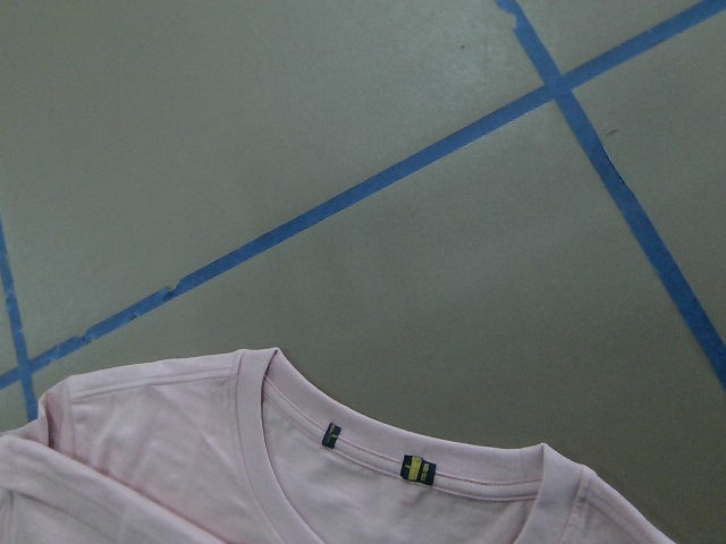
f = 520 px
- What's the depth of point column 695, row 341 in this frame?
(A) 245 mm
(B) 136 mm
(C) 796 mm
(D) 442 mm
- (A) 245 mm
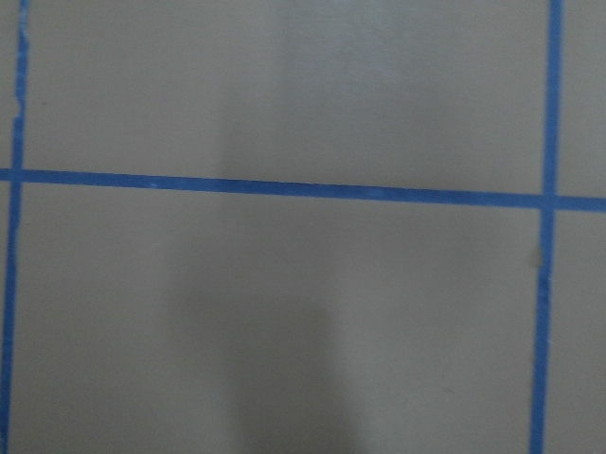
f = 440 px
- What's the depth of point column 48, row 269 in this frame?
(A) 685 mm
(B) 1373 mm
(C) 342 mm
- (C) 342 mm
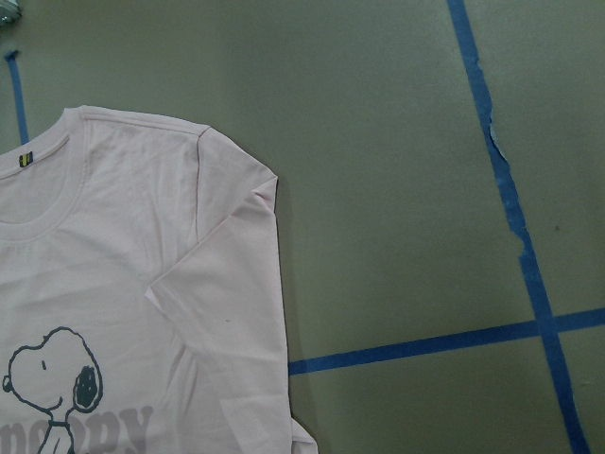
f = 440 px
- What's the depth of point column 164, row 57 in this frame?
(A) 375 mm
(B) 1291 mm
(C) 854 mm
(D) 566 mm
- (A) 375 mm
